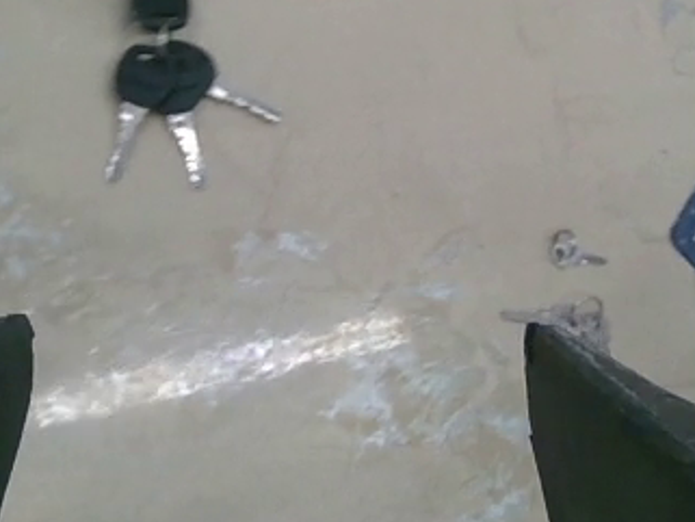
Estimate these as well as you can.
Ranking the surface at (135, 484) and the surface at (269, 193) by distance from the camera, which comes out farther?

the surface at (269, 193)

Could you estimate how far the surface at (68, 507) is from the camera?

~12.7 in

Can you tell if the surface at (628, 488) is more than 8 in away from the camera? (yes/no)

no

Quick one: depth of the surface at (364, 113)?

~16.5 in

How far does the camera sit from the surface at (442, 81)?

~17.5 in

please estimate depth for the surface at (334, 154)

~16.0 in

